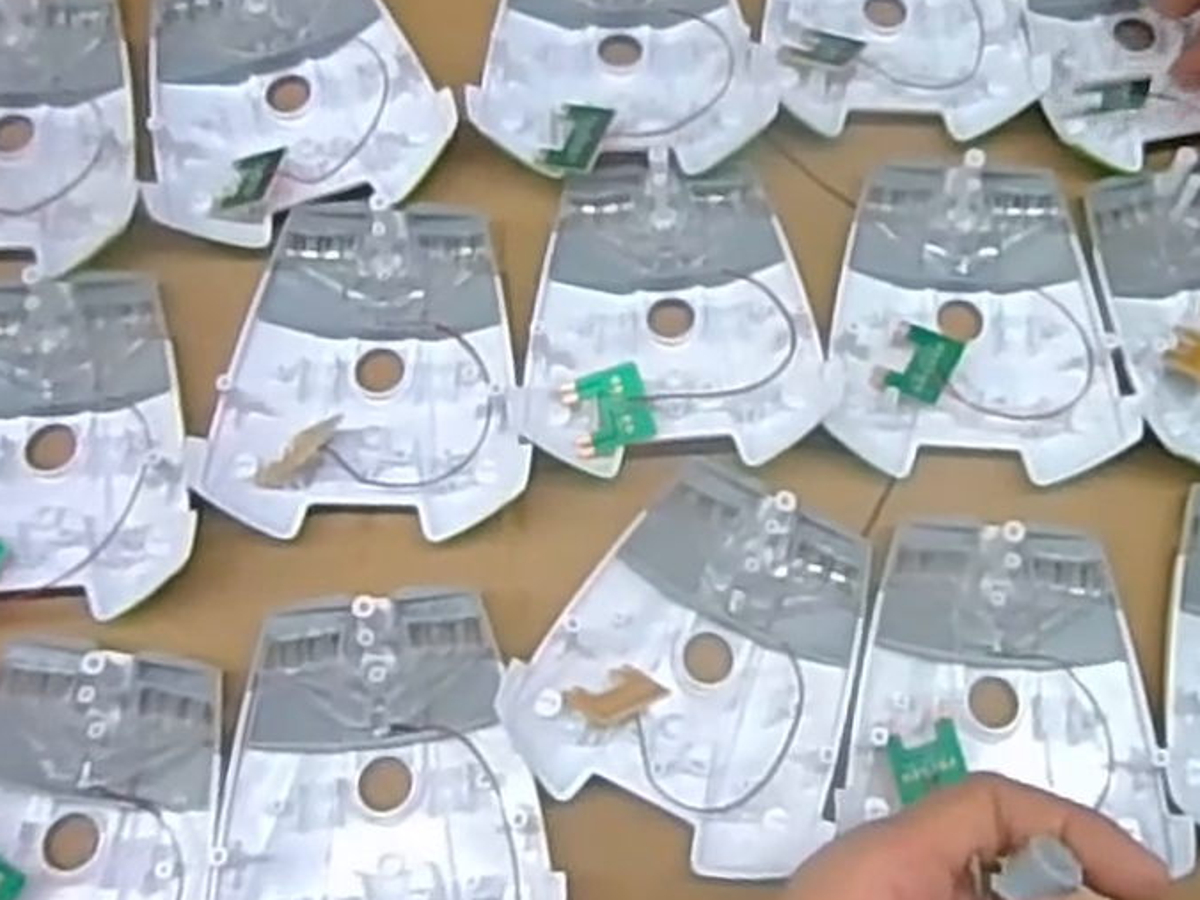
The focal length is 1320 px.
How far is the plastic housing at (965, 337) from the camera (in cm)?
43.8
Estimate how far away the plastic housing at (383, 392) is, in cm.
42.5
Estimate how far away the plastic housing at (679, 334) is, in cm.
43.3
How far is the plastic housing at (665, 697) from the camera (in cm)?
40.4
